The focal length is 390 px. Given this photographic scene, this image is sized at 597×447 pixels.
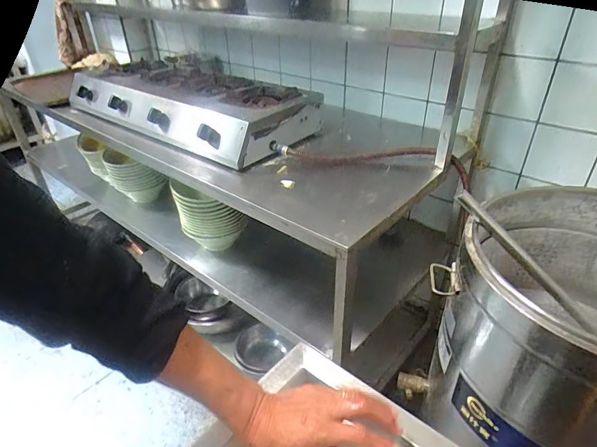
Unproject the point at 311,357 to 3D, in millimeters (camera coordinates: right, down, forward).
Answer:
(18, 179, 524)

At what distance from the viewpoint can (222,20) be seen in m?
1.707

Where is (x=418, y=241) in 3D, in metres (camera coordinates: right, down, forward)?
(0.405, 0.060, 1.324)

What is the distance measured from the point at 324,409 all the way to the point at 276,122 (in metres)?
0.789

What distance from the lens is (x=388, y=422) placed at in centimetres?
38.8

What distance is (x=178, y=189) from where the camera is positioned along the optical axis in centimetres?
113.0

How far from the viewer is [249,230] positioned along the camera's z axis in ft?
3.924

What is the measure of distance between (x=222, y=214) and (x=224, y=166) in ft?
0.593

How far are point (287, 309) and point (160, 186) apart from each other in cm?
79.4

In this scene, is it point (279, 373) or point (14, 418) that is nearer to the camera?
point (279, 373)

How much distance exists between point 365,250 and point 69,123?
1218 millimetres

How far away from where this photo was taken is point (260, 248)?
3.938 feet

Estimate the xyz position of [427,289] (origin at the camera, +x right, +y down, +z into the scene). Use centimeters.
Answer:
(47.2, 24.2, 143.5)

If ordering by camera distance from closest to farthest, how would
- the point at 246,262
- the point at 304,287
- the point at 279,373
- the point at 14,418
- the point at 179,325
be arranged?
the point at 179,325
the point at 279,373
the point at 304,287
the point at 246,262
the point at 14,418

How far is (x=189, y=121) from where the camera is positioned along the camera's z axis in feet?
3.635

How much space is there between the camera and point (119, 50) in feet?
6.785

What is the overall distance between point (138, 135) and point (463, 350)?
3.575 feet

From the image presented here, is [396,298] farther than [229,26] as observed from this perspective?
No

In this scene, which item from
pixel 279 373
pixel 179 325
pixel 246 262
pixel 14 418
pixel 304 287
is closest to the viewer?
pixel 179 325

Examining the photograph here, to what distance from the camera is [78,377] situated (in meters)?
1.514

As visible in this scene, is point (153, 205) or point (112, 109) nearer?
point (112, 109)

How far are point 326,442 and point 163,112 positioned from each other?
106.2 cm

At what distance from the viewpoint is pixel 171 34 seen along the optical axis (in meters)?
1.933
